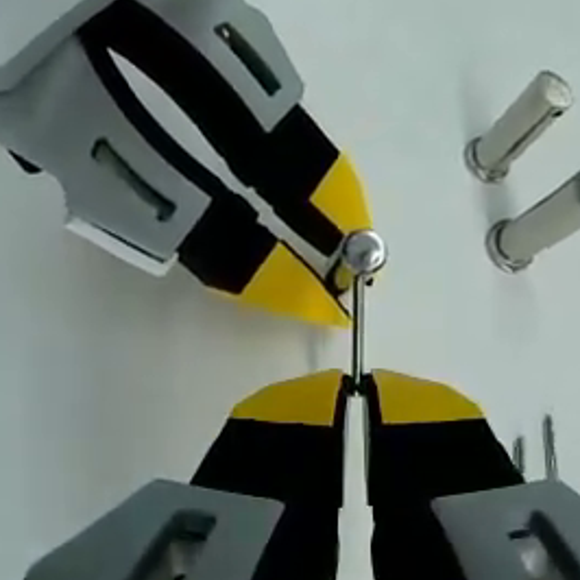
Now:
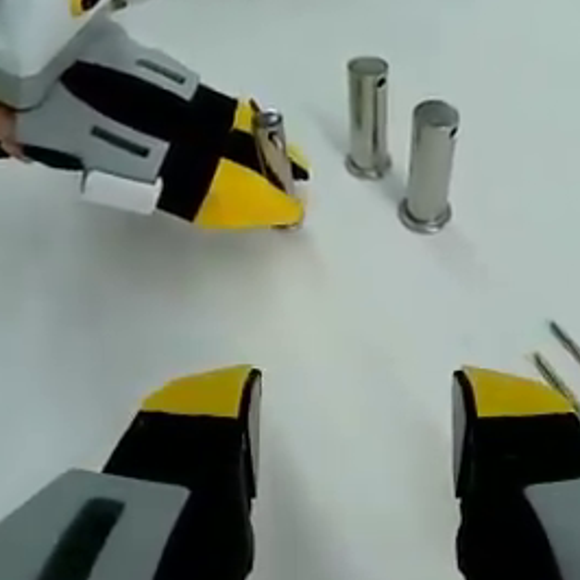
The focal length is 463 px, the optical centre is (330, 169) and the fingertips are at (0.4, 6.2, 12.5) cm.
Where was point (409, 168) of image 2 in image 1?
[530, 206]
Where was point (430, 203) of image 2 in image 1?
[523, 247]
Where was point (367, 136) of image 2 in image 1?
[508, 142]
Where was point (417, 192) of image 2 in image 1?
[520, 231]
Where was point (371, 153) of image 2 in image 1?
[500, 158]
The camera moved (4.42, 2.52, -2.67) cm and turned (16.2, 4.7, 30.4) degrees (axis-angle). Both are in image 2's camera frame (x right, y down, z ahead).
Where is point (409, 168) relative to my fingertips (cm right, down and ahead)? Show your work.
In image 1: (530, 206)
Lens distortion: too large to triangulate
Estimated depth ≈ 20.9 cm
Right of the camera = (x − centre x) × depth ÷ focal length = (409 − 330) × 20.9 ÷ 463 = 3.6 cm
Down from the camera = (y − centre y) × depth ÷ focal length = (168 − 169) × 20.9 ÷ 463 = 0.0 cm
Offset = (right, down, depth) − fingertips = (3.6, 0.0, 20.9) − (0.4, 6.2, 12.5) = (3.2, -6.2, 8.4) cm
Would closing now pinch that exact spot? no
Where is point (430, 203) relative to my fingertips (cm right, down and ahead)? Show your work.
In image 1: (523, 247)
Lens distortion: too large to triangulate
Estimated depth ≈ 21.1 cm
Right of the camera = (x − centre x) × depth ÷ focal length = (430 − 330) × 21.1 ÷ 463 = 4.6 cm
Down from the camera = (y − centre y) × depth ÷ focal length = (203 − 169) × 21.1 ÷ 463 = 1.5 cm
Offset = (right, down, depth) − fingertips = (4.6, 1.5, 21.1) − (0.4, 6.2, 12.5) = (4.2, -4.7, 8.6) cm
Would closing now pinch that exact spot? no
